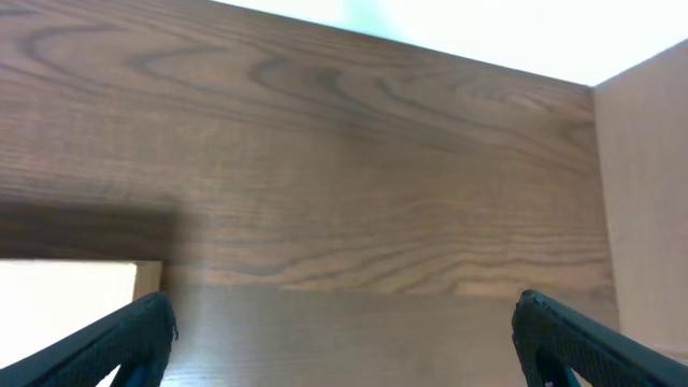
**Question:** How far do I need to slide sideways to line up with the container at (65, 289) in centimetres?
**Answer:** 20.8 centimetres left

**Question:** What distance is the container at (65, 289) from the camera at in centimetres?
**Answer:** 25.9 centimetres

